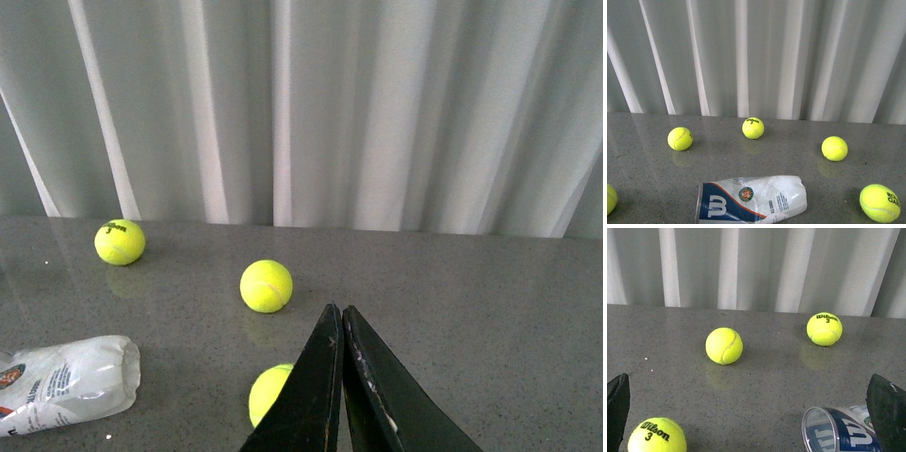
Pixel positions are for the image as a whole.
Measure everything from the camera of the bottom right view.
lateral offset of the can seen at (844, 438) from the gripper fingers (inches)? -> Right 5.1 inches.
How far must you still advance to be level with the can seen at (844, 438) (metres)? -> 0.135 metres.
